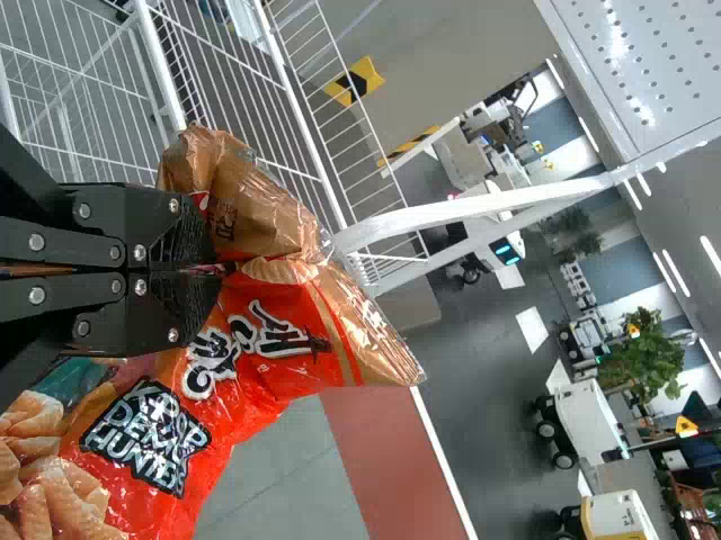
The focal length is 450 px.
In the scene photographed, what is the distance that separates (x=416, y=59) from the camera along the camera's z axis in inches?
70.24

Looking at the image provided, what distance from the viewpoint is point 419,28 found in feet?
5.464

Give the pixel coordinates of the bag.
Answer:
(272, 360)

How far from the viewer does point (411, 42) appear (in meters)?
1.687

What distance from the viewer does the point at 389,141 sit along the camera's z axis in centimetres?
234.4

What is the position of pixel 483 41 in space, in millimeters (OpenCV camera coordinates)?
(490, -943, 1829)

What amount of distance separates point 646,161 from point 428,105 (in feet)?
5.898

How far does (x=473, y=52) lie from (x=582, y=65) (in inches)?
61.07

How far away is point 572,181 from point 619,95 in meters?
0.102

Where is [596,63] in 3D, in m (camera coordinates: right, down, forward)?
(0.256, -0.227, 0.488)

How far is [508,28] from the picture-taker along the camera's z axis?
5.932ft

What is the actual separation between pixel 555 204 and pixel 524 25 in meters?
1.671

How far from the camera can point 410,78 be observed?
74.53 inches

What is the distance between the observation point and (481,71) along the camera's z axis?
202.1 centimetres

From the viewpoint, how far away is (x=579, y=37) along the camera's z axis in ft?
1.628
